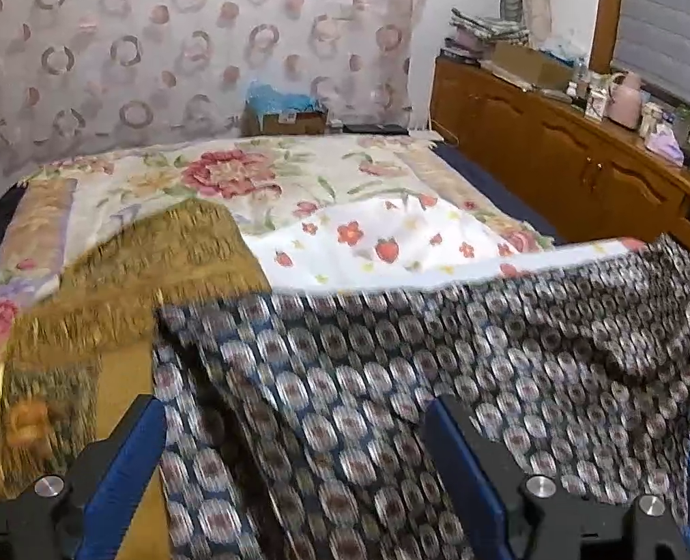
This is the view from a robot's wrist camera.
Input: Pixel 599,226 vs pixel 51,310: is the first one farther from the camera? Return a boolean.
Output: true
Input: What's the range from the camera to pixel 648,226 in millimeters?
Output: 1120mm
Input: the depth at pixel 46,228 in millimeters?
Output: 726mm
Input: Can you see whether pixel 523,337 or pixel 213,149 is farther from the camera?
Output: pixel 213,149
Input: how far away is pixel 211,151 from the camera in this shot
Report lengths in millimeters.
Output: 1161mm
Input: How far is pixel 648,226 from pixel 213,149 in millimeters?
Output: 1407mm
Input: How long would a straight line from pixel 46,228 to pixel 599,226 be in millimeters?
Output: 1656mm
